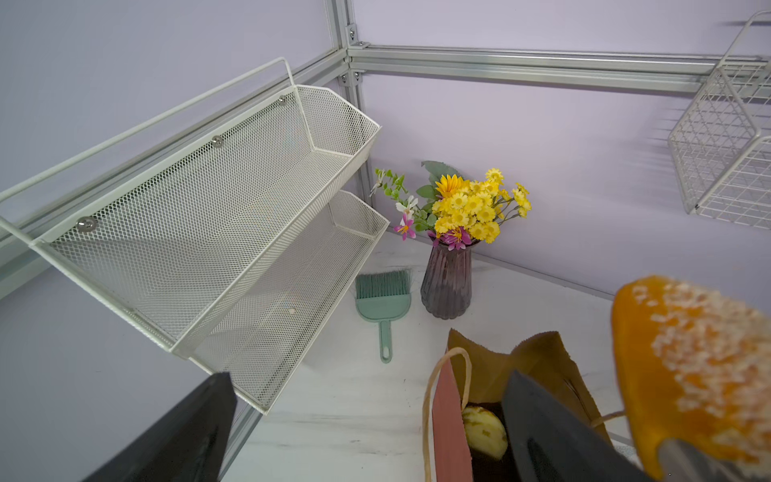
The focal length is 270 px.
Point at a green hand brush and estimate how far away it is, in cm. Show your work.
Location: (384, 298)
Edges: (383, 272), (384, 362)
Size in pixels = √((384 − 383)² + (362 − 272)²) = 90 px
Physical size ≈ 18.8 cm
Distance = focal length × physical size / size in pixels = 270 × 18.8 / 90 = 56.4 cm
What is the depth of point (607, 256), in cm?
52.2
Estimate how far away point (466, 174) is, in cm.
56.3
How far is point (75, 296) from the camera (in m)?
0.27
